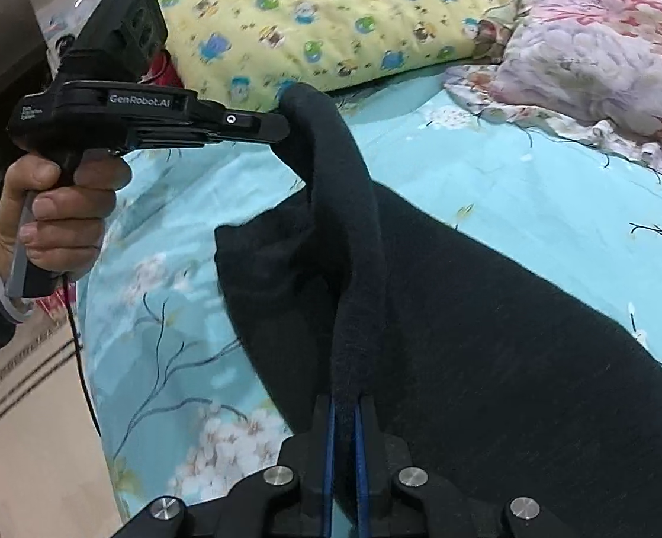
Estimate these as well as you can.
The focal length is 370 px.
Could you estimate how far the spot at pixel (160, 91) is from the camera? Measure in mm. 148mm.
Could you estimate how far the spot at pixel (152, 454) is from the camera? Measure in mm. 181mm.
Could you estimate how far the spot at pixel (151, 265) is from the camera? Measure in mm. 314mm.
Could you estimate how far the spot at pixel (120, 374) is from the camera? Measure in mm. 236mm.
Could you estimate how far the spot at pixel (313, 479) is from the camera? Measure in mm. 74mm.
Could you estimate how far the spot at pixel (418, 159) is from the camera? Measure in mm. 319mm.
